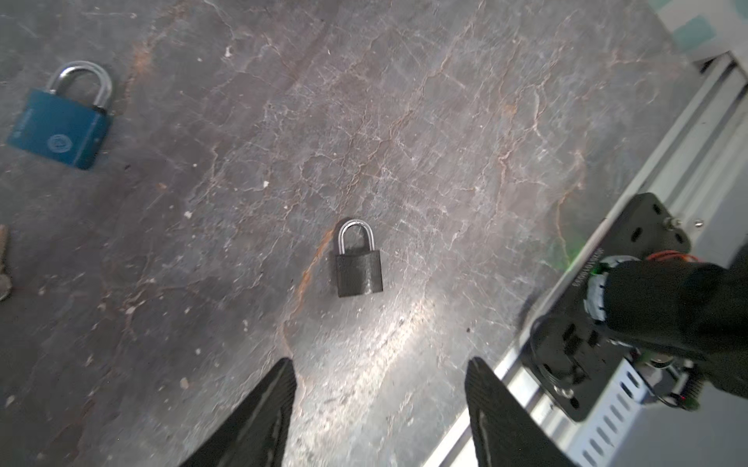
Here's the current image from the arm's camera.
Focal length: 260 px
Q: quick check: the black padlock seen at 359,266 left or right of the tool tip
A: Left.
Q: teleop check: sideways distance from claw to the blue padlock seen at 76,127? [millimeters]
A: Left by 179 mm.
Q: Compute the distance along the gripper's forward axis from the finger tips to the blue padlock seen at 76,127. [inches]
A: Around 4.1 in.
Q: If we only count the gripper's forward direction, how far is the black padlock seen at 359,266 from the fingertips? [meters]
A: Around 0.090 m.
